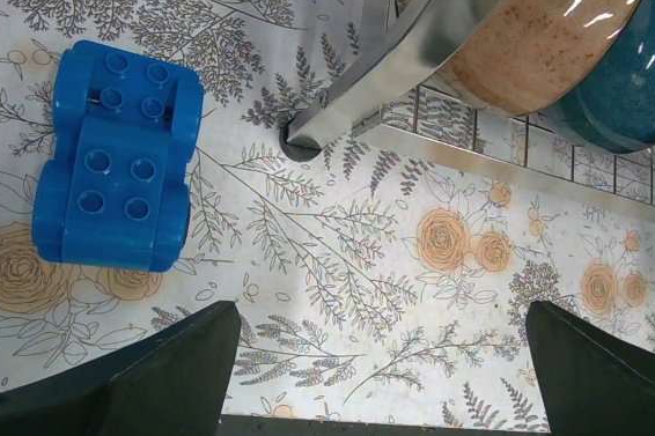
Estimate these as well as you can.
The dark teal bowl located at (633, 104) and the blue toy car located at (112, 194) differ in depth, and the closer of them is the blue toy car.
